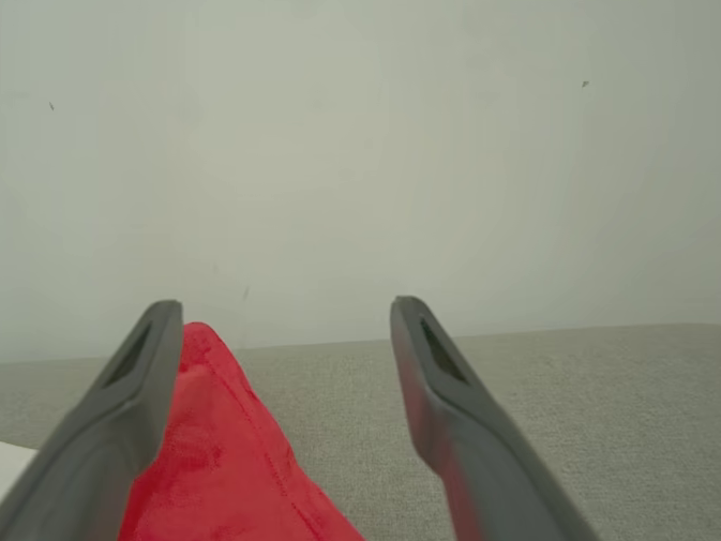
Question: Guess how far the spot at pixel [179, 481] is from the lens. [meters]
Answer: ~0.276 m

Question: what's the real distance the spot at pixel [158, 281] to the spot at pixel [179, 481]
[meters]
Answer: ~0.401 m

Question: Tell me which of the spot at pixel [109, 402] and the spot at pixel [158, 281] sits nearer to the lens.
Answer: the spot at pixel [109, 402]

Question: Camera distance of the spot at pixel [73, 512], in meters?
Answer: ~0.063 m

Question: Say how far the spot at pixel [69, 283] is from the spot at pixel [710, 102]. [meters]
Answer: ~0.748 m

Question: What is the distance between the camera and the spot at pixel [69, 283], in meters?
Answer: ~0.634 m

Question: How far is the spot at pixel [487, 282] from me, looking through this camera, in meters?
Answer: ~0.625 m

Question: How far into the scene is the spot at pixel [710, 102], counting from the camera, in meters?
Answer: ~0.568 m

